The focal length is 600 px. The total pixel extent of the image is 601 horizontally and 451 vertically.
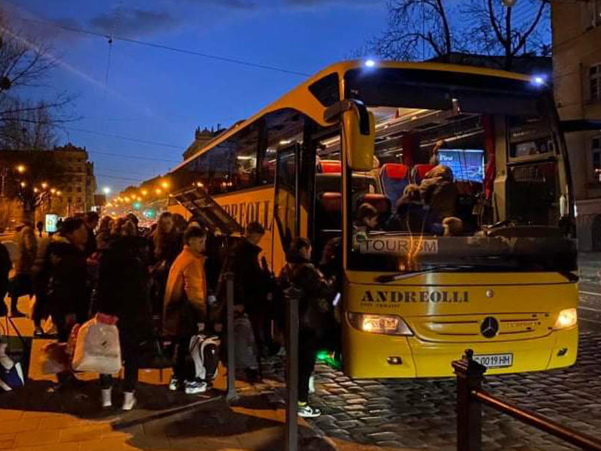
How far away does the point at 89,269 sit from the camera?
330 inches

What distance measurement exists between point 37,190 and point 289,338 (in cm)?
7464

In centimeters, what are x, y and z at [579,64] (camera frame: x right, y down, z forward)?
(1357, -783, 2972)

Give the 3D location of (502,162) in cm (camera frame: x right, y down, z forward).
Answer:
(224, -70, 674)

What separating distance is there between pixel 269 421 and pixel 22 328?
6.28 m

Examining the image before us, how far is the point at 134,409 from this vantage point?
5.78 meters

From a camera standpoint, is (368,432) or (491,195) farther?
(491,195)

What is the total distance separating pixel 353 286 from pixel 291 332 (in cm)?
105

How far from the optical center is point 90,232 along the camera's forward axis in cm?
910

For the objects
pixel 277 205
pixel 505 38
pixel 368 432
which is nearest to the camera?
pixel 368 432

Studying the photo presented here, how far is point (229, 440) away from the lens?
5026 mm

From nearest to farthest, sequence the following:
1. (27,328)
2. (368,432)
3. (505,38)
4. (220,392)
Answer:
(368,432), (220,392), (27,328), (505,38)

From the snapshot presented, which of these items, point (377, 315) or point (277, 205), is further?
point (277, 205)

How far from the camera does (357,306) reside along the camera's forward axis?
18.2 feet

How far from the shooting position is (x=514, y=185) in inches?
256

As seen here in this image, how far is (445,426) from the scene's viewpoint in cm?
557

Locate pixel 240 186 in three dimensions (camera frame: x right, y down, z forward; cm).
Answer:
(-101, -65, 998)

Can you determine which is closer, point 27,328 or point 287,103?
point 287,103

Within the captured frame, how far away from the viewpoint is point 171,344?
7010 mm

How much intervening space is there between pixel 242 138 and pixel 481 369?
24.9 ft

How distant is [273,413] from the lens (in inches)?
227

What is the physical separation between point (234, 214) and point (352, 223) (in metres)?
4.85

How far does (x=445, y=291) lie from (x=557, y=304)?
1.23m
